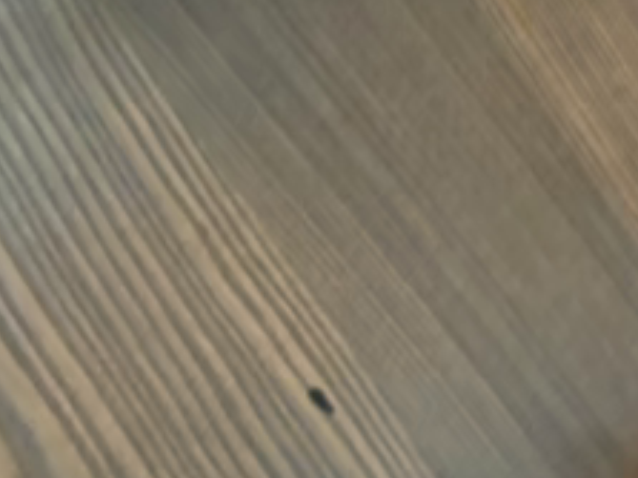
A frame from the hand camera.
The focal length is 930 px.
Input: Could you estimate how far the surface at (x=559, y=290) is from the camera?
Output: About 38.1 cm.
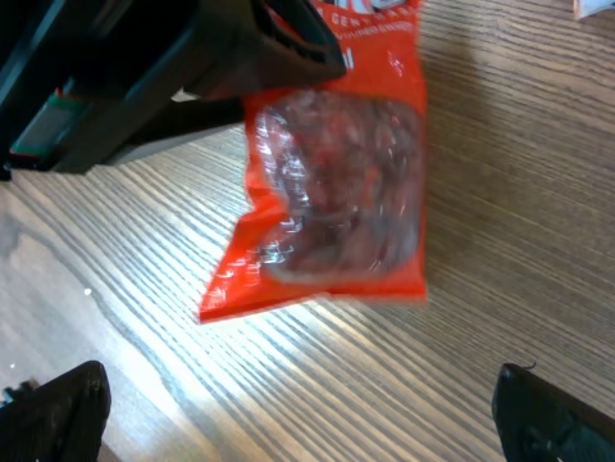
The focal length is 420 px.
Input: Could you estimate how far the surface at (x=154, y=429) is from the camera?
Output: About 29.6 cm.
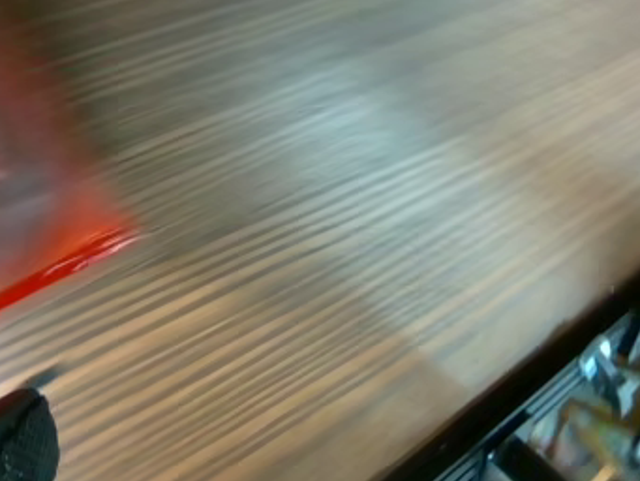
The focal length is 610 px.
Input: Could you estimate how far the surface at (x=211, y=386) is from the camera?
Output: About 21.3 cm.
